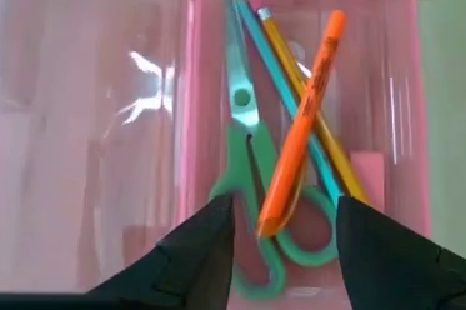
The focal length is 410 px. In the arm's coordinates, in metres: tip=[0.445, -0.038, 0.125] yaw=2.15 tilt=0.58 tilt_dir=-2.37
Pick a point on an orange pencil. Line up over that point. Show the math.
Orange pencil: pixel (272, 219)
Spot straight below the gripper: (302, 226)
Gap right in the image: about -0.014 m
Gap up in the image: about 0.003 m
Image right, in the arm's axes = (cos(yaw), sin(yaw)) = (cos(2.15), sin(2.15)) = (-0.547, 0.837)
Image up, in the arm's axes = (-sin(yaw), cos(yaw)) = (-0.837, -0.547)
Move = gap right * image right + gap up * image up = -0.014 * (-0.547, 0.837) + 0.003 * (-0.837, -0.547) = (0.005, -0.013) m
Goal = tip + move = (0.445, -0.038) + (0.005, -0.013) = (0.450, -0.051) m
Distance to move = sqrt(0.005^2 + (-0.013)^2) = 0.014 m
Lined up already (within 0.02 m)? 0.014 < 0.02, so yes
